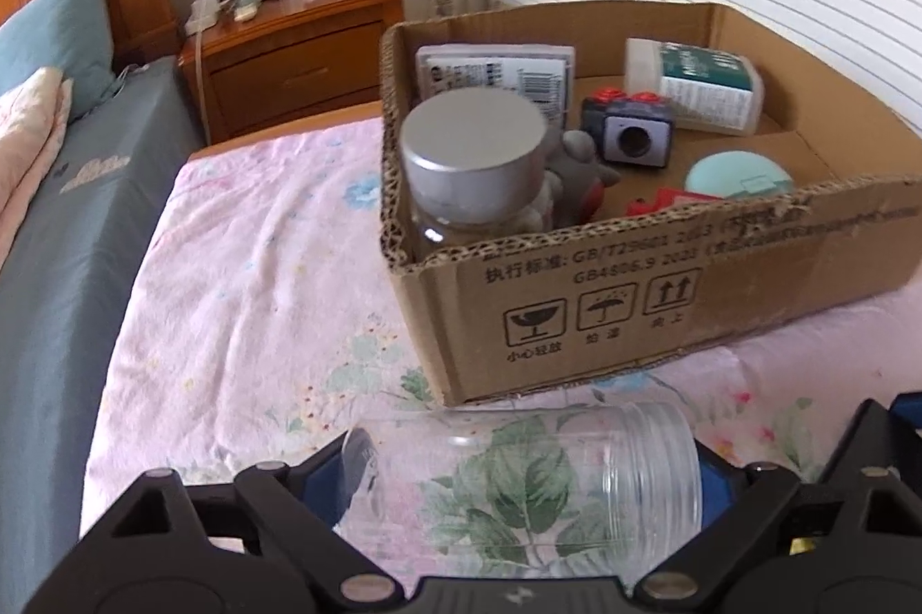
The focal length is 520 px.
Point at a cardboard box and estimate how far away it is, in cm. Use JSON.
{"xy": [518, 314], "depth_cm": 15.7}
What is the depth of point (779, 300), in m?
0.190
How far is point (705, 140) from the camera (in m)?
0.277
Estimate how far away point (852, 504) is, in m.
0.074
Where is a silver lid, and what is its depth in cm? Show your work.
Location: (473, 146)
Edges: (404, 167), (548, 144)
Size in pixels = √((548 - 404)² + (167 - 144)²) = 146 px
Physical size ≈ 3.8 cm
Distance = focal length · physical size / size in pixels = 520 · 3.8 / 146 = 13.5 cm
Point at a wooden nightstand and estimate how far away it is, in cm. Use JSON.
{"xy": [308, 56], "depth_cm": 88.1}
